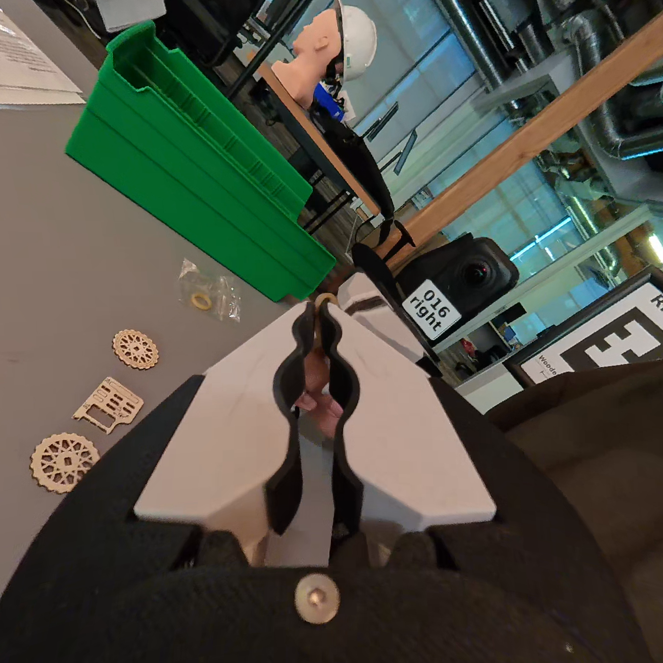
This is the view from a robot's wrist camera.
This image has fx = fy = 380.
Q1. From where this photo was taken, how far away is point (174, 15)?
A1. Roughly 2.592 m.

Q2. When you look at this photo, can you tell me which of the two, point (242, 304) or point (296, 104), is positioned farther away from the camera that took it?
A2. point (296, 104)

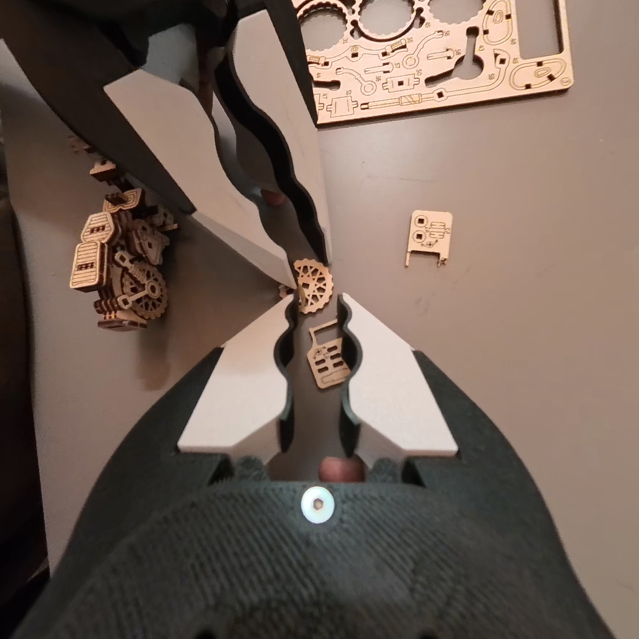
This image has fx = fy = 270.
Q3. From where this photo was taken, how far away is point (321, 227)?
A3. Roughly 0.139 m.

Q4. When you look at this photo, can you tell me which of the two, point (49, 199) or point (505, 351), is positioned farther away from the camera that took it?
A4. point (49, 199)

